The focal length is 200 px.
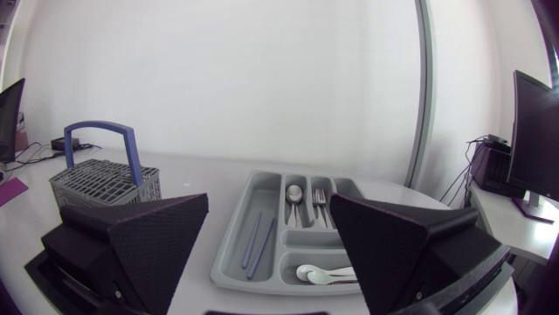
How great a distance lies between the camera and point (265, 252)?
306 mm

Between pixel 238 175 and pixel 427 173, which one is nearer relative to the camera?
pixel 238 175

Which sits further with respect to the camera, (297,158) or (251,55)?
(297,158)

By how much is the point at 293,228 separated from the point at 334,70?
0.658 metres

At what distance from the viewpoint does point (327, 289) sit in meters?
0.198

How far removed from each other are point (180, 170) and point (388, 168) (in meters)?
0.907

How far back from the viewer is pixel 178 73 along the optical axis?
73.5cm

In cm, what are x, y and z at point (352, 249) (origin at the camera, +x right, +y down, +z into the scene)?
(3.7, 4.6, 7.6)

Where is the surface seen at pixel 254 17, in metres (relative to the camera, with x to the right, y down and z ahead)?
(-0.069, -0.527, 0.686)

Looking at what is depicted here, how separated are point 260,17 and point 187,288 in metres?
0.870

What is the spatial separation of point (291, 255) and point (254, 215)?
0.173 m

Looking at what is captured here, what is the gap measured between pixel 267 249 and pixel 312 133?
0.569 m

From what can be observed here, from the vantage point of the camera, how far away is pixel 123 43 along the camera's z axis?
0.683m

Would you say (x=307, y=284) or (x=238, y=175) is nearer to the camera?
(x=307, y=284)

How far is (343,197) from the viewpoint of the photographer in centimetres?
8.9

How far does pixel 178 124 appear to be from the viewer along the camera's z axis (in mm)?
787

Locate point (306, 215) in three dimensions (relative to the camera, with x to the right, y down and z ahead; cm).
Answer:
(7.4, 14.6, 40.5)

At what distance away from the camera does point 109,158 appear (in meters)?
0.667

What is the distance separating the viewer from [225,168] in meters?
0.705

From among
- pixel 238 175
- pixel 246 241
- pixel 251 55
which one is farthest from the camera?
pixel 251 55

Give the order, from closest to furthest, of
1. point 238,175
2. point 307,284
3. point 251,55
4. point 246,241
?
point 307,284 → point 246,241 → point 238,175 → point 251,55

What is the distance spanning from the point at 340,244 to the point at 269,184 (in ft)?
0.893

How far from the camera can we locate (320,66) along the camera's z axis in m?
0.736
